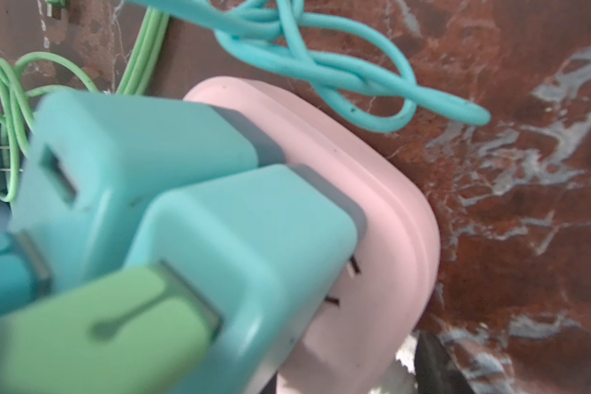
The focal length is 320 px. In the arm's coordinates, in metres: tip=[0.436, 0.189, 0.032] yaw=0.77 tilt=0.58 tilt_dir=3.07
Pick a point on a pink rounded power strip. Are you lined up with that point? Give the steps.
Pink rounded power strip: pixel (343, 354)
Spot straight below the gripper: (339, 346)
Offset right in the image ≈ 0.004 m
Offset up in the image ≈ 0.003 m
Image right, in the arm's axes = (cos(yaw), sin(yaw)) = (cos(0.77), sin(0.77)) = (0.718, 0.696)
Image up, in the arm's axes = (-sin(yaw), cos(yaw)) = (-0.696, 0.718)
Move = offset right × image right + offset up × image up = 0.004 × (0.718, 0.696) + 0.003 × (-0.696, 0.718) = (0.001, 0.005) m
New position = tip + move = (0.436, 0.189) + (0.001, 0.005) = (0.437, 0.194) m
Length of the move = √(0.001² + 0.005²) = 0.005 m
Lined up (within 0.02 m)? 0.005 < 0.02, so yes
